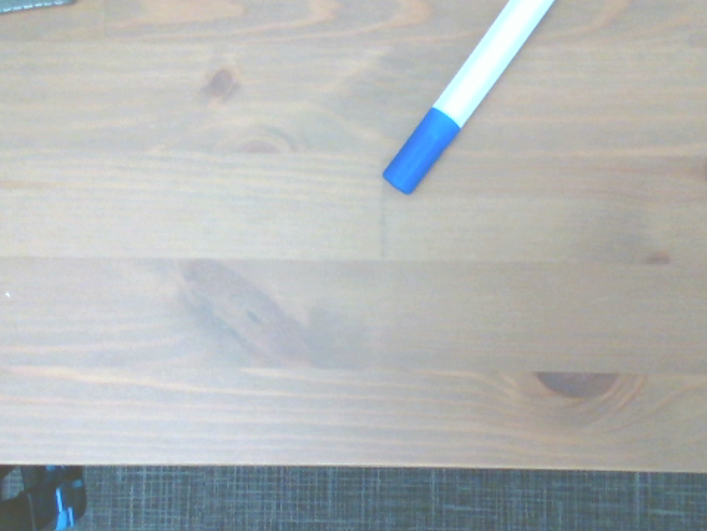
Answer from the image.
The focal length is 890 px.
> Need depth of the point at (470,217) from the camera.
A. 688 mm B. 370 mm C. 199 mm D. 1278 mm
B
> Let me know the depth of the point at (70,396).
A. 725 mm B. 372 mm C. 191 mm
B
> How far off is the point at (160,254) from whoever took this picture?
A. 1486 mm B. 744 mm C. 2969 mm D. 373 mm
D
